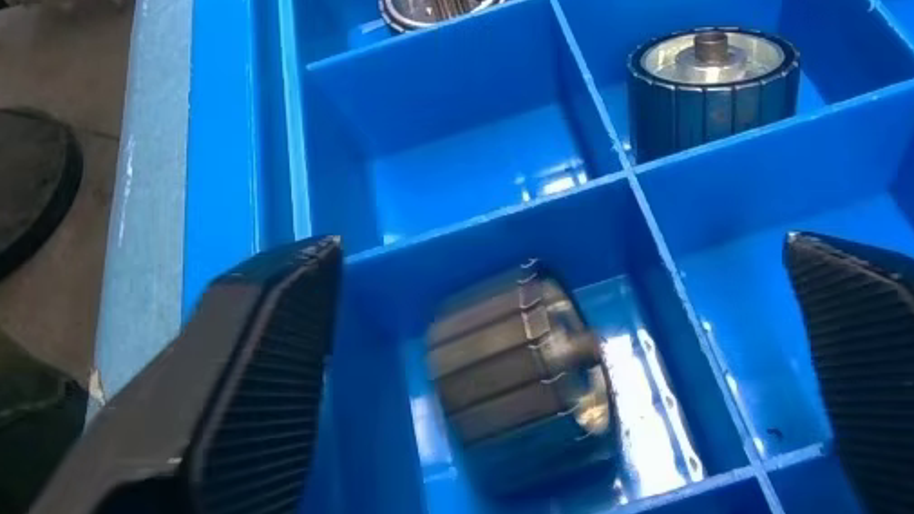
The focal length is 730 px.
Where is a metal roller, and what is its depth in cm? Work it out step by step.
Pixel: (706, 82)
Opposite edges: (629, 106), (797, 56)
Size in the image = √((797 - 629)² + (106 - 56)²) = 175 px
Physical size ≈ 3.4 cm
Depth = focal length · physical size / size in the image = 730 · 3.4 / 175 = 14.2 cm
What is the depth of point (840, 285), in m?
0.087
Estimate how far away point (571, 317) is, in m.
0.120
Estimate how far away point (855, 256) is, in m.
0.086
